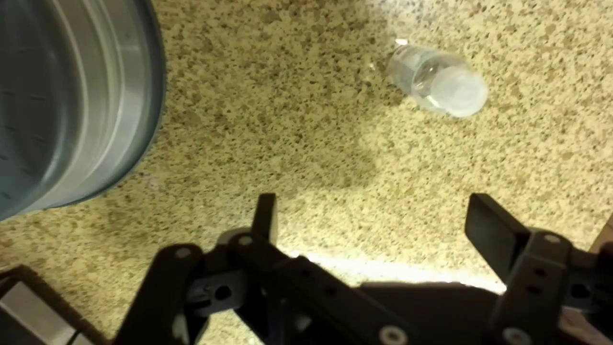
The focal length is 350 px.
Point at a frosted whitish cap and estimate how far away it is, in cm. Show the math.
Position in the image: (458, 89)
Edge pixels: (433, 80), (484, 103)
Apparent size = sqrt((484 - 433)^2 + (103 - 80)^2) = 56 px
Real size: about 2.8 cm
Distance from the camera = focal length * real size / apparent size = 350 * 2.8 / 56 = 17.5 cm
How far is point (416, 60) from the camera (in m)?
0.219
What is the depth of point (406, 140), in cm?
29.5
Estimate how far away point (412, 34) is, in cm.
26.0
